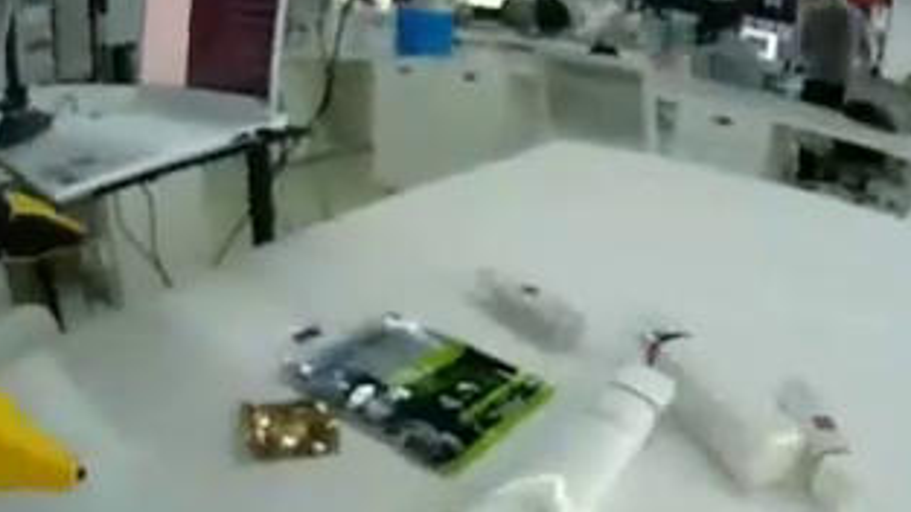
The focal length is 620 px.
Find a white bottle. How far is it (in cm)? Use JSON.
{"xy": [737, 426], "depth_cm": 35.0}
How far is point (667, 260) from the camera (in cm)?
66.3
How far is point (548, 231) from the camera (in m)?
0.718
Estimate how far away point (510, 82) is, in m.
2.483
